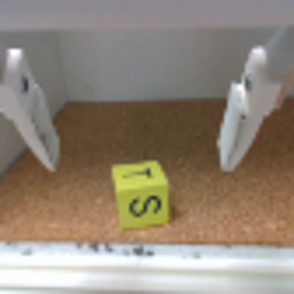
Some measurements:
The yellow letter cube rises 0.036 m from the shelf.
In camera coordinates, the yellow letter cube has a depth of 0.246 m.
